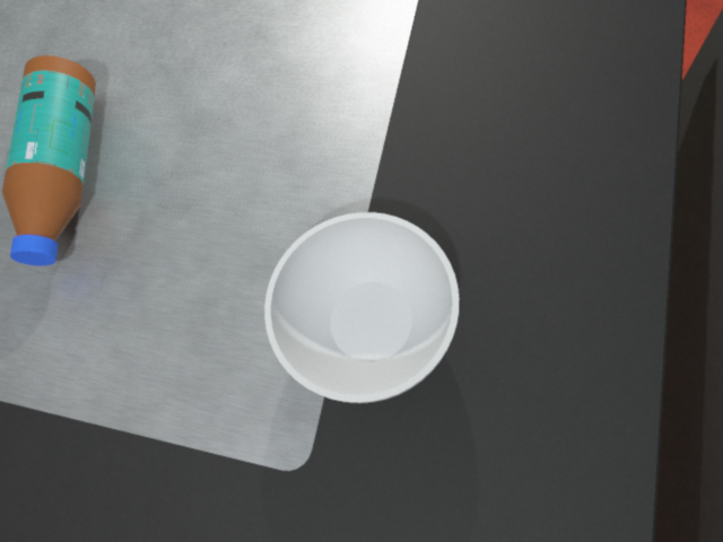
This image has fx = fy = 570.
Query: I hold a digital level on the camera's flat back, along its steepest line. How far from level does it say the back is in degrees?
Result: 22°
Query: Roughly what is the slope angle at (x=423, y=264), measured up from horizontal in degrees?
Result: 59°
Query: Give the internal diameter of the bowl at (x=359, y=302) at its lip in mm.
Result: 112 mm
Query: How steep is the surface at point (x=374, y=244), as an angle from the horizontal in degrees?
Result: 57°
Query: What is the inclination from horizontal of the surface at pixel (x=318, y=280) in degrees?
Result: 49°
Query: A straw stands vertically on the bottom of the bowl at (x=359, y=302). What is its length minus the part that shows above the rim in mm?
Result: 46 mm
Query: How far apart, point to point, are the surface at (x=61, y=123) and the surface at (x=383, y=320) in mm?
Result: 296 mm
